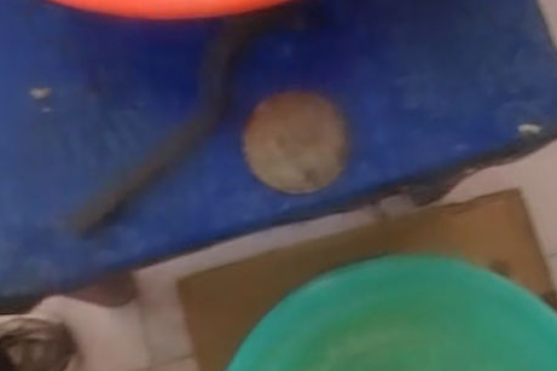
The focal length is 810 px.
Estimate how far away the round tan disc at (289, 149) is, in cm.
63.9
